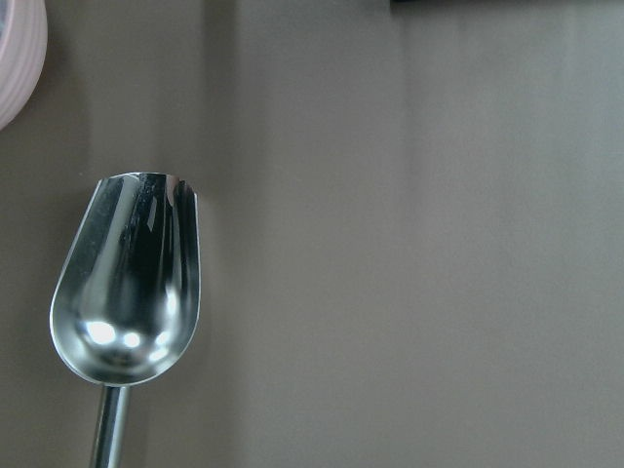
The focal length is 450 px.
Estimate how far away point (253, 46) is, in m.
0.339
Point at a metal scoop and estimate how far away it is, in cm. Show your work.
Position in the image: (124, 311)
Opposite edges: (53, 295), (189, 340)
Apparent span = √((189 - 53)² + (340 - 295)²) = 143 px
Actual span ≈ 9.6 cm
Depth = focal length × actual span / apparent span = 450 × 9.6 / 143 = 30.2 cm
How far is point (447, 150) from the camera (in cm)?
34.3
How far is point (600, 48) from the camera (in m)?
0.343
